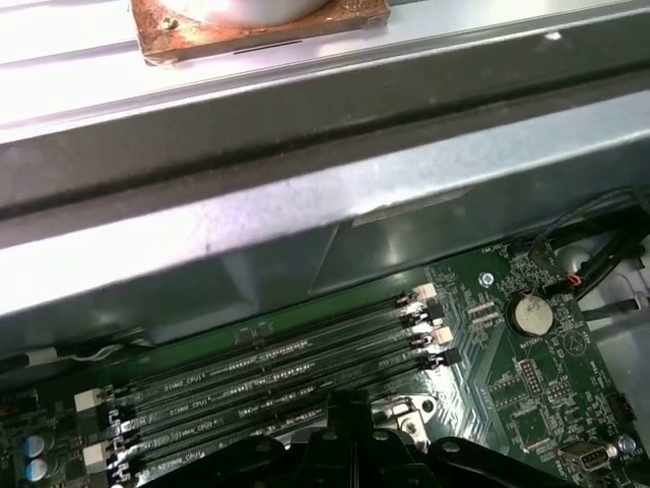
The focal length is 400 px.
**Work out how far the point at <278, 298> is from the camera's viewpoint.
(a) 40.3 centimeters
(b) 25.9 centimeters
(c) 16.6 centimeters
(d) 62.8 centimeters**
c

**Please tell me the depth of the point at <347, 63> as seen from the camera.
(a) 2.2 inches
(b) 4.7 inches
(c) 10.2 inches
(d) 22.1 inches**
c

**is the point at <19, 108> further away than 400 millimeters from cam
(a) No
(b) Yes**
a

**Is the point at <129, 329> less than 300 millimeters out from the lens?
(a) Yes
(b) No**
a

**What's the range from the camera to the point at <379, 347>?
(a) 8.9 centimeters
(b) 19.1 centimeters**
b

